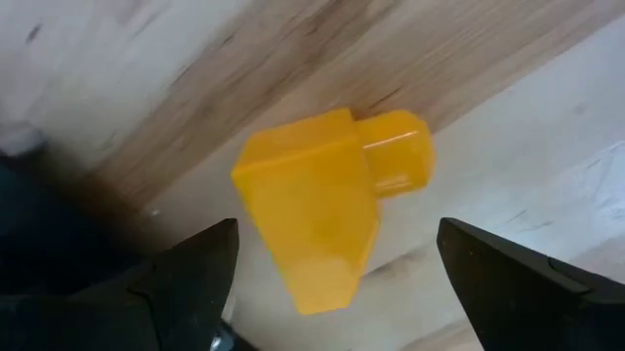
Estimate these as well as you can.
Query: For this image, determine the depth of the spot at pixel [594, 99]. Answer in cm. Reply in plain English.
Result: Maybe 10.9cm.
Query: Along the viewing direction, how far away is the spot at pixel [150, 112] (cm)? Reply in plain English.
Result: Roughly 11.4cm from the viewpoint.
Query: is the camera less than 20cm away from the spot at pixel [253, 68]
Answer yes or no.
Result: yes
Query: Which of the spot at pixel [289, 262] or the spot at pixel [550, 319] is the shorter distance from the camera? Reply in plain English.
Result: The spot at pixel [550, 319], by the look of it.
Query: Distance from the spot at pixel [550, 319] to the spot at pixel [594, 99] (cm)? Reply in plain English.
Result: It comes to 8.7cm.
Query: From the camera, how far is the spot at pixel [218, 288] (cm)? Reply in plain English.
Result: Somewhere near 8.8cm.
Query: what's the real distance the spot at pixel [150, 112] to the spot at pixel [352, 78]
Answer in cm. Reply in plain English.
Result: The distance is about 7.3cm.
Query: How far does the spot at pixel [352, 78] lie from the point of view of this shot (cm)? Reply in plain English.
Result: The camera is 10.7cm from the spot at pixel [352, 78].
